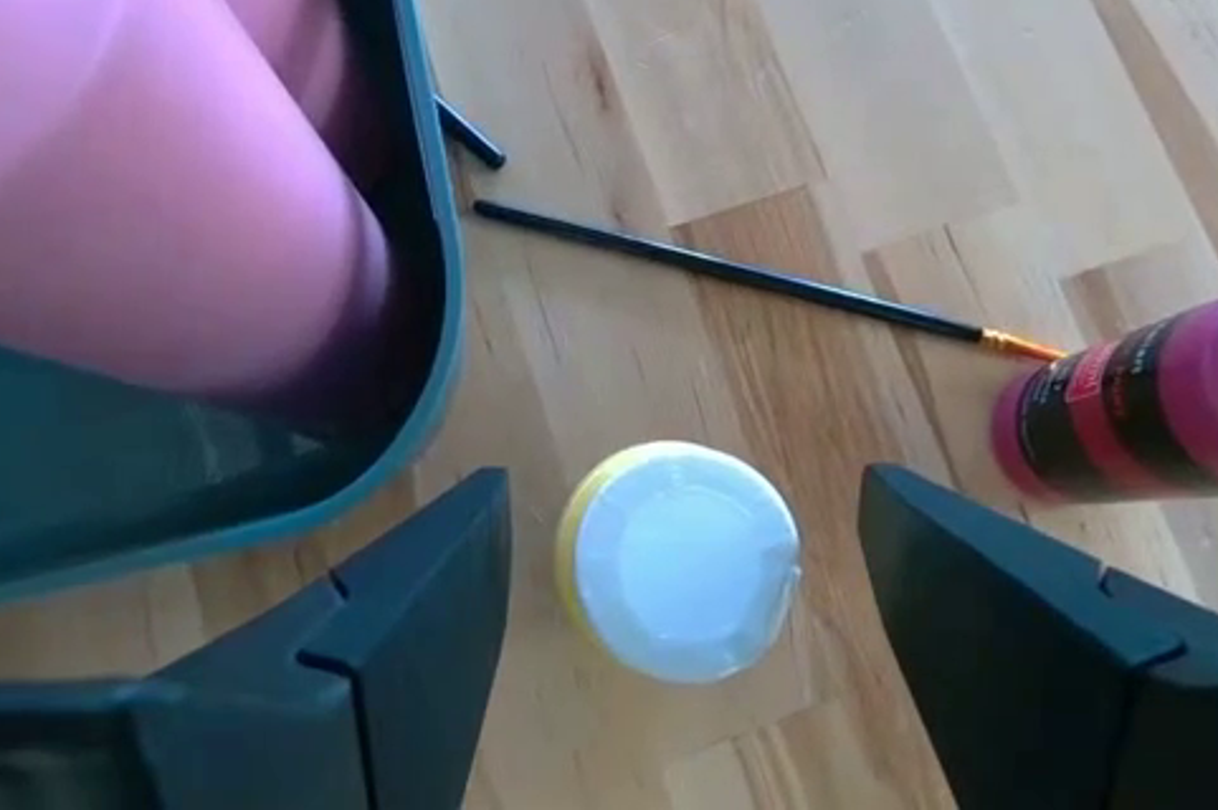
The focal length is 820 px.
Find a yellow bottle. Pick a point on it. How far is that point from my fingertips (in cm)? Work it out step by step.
Where the fingertips would meet: pixel (704, 495), depth ≈ 10.9 cm
Yellow bottle: pixel (682, 560), depth ≈ 9.3 cm
Forward = object depth − fingertip depth = 9.3 − 10.9 = -1.6 cm
Right of the fingertips ≈ -0.4 cm
Down from the fingertips ≈ 0.5 cm
Distance = √(forward² + right² + down²) = √((-1.6)² + (-0.4)² + 0.5²) = 1.7 cm
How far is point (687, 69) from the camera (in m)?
0.217
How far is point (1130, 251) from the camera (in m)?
0.211
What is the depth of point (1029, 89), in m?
0.219
